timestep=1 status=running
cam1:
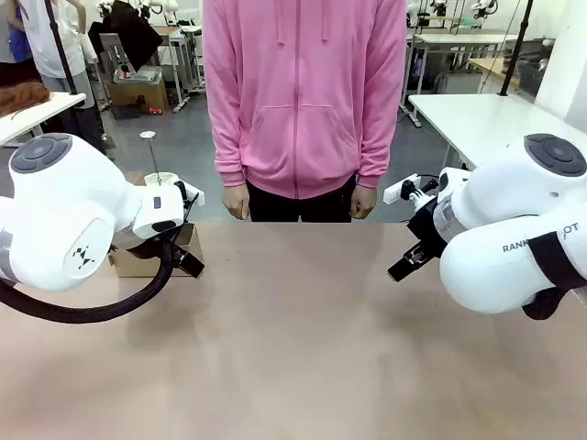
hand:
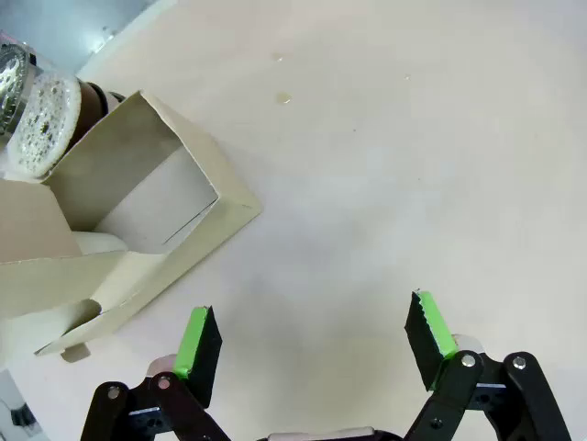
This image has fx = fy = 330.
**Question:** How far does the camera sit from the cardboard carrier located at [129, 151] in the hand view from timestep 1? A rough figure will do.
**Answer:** 22 centimetres

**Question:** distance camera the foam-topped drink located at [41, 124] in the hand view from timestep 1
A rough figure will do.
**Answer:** 16 centimetres

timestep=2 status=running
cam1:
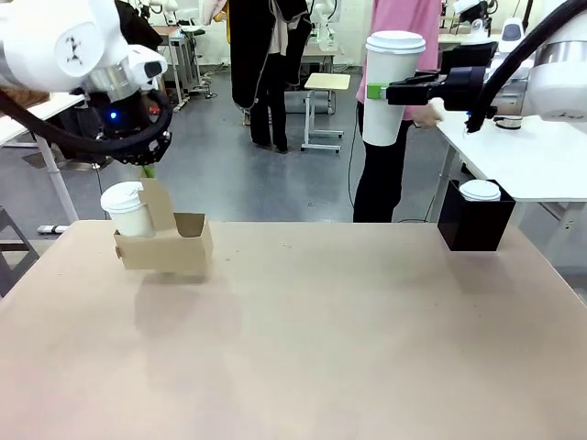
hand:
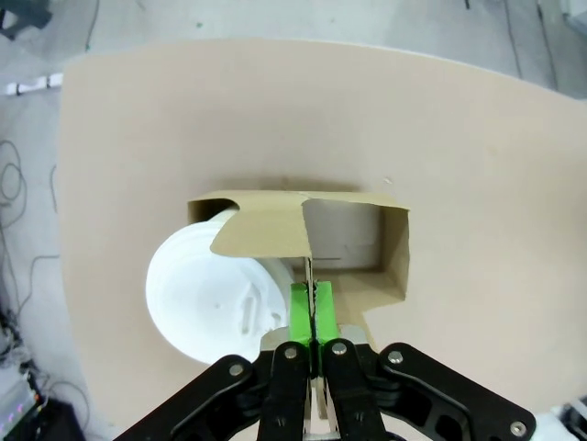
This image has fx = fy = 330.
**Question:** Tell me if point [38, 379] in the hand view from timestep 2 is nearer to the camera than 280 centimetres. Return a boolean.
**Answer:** true

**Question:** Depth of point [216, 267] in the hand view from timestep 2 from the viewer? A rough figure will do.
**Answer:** 25 centimetres

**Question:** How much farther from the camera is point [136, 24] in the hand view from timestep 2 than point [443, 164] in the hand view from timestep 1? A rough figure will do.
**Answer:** 90 centimetres

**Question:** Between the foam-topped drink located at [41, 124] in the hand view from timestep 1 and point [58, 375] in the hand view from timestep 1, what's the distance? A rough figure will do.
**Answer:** 26 centimetres

